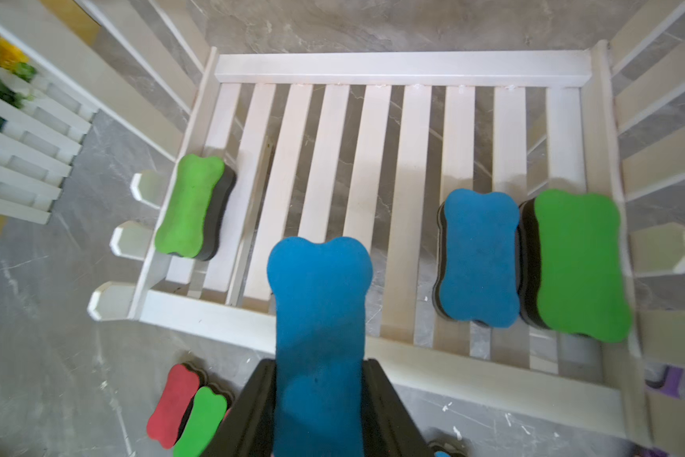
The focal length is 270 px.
the green eraser near <190, 204> or the blue bone-shaped foam whiteboard eraser near <320, 294> farther away:
The green eraser
the white slatted two-tier shelf near <403, 69> distance from lens:
202 millimetres
the green eraser near <190, 204> length estimate:
70 millimetres
